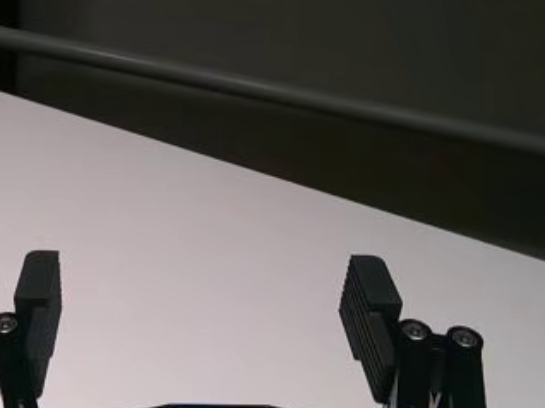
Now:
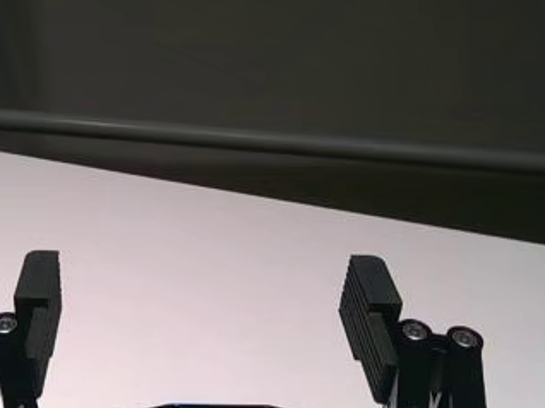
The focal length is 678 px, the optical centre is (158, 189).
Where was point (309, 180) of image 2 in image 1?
[344, 135]
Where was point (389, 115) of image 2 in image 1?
[437, 81]
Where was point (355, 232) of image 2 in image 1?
[432, 249]
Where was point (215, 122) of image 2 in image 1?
[258, 66]
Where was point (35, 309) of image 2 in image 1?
on the gripper
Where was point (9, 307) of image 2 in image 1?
[98, 302]
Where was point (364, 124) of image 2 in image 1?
[409, 86]
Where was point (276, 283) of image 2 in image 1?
hidden
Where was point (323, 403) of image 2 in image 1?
out of view
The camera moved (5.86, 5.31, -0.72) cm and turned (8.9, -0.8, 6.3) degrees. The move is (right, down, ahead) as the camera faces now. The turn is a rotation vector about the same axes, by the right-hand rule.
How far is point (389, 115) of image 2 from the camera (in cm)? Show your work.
In image 1: (437, 81)
Lens distortion: small
With the camera's turn undone = (437, 81) rotated by (-8.9, 0.8, -6.3) degrees = (436, 157)
Disparity in x = 436 - 389 = 47 px
Pixels from centre = 436 - 158 = 278 px
Depth = (focal length · move right - pixels from centre · move ahead) / disparity = (678 · 5.86 - 278 · (-0.72)) / 47 = (3973.08 - (-200.16)) / 47 = 4173.24 / 47 = 88.8 cm
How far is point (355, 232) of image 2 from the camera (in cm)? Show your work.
In image 1: (432, 249)
Lens distortion: small
With the camera's turn undone = (432, 249) rotated by (-8.9, 0.8, -6.3) degrees = (460, 326)
Disparity in x = 460 - 355 = 105 px
Pixels from centre = 460 - 158 = 302 px
Depth = (focal length · move right - pixels from centre · move ahead) / disparity = (678 · 5.86 - 302 · (-0.72)) / 105 = (3973.08 - (-217.44)) / 105 = 4190.52 / 105 = 39.9 cm
